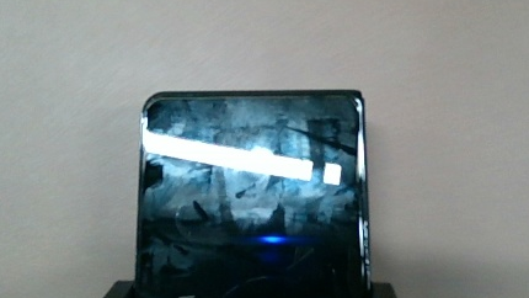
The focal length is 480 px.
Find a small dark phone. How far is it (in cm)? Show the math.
Position in the image: (254, 265)
Opposite edges: (137, 257), (368, 255)
Apparent size = sqrt((368 - 137)**2 + (257 - 255)**2) = 231 px
Real size ~ 7.2 cm
Distance from the camera = focal length * real size / apparent size = 480 * 7.2 / 231 = 15.0 cm
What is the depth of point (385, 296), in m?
0.140
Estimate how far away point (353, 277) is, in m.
0.145
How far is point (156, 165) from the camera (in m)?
0.153
